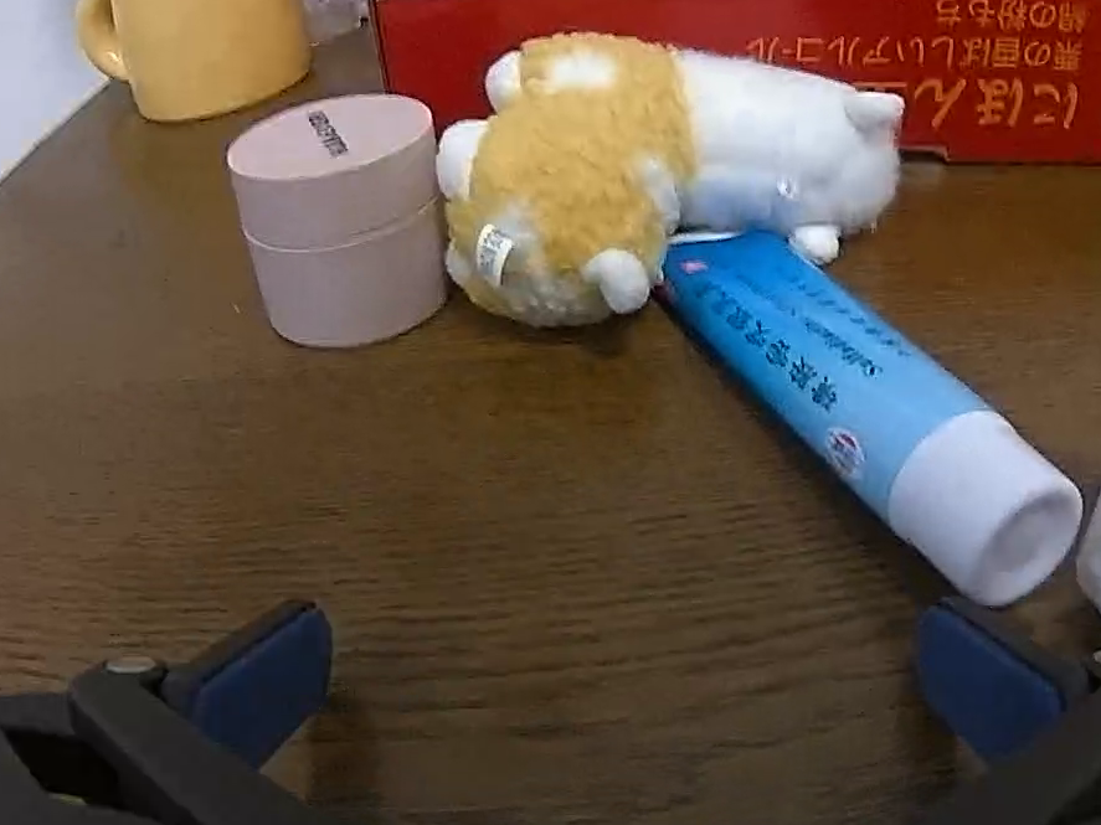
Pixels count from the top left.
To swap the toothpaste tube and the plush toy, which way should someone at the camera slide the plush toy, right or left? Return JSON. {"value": "right"}
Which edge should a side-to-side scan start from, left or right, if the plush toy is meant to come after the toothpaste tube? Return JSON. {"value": "right"}
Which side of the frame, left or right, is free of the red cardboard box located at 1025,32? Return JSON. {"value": "left"}
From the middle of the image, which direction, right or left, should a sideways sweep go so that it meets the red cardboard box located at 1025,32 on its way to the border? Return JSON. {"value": "right"}
